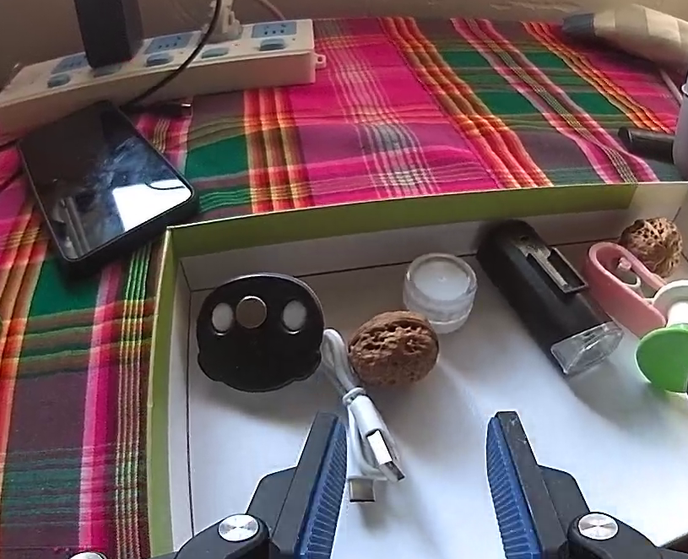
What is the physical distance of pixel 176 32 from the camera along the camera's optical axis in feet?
1.51

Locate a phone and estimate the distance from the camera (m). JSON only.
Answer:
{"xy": [108, 182], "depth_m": 0.258}

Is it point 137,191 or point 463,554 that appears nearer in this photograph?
point 463,554

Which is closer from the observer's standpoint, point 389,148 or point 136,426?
point 136,426

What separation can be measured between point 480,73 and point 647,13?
0.664 ft

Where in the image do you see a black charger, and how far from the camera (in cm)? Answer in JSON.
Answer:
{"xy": [109, 18], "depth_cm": 31.2}

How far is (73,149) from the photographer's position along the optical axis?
11.20 inches

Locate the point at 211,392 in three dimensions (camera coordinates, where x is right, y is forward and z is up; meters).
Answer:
(-0.048, 0.180, -0.040)

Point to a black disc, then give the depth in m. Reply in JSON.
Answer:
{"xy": [260, 330], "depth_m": 0.177}

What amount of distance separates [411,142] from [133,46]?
228 mm

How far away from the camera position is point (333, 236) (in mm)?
204

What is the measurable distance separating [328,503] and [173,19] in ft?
1.62

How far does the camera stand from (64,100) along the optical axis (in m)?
0.32

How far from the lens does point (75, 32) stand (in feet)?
1.42

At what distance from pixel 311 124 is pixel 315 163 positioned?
0.04m

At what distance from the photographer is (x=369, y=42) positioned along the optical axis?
408 millimetres

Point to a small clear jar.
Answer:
(439, 292)

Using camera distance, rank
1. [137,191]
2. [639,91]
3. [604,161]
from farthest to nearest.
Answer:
[639,91] → [604,161] → [137,191]

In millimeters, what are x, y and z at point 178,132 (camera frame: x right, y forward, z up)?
(-105, 307, 92)

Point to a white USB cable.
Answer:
(365, 436)

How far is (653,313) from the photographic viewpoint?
17.8 centimetres

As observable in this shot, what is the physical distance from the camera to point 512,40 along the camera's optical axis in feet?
1.40
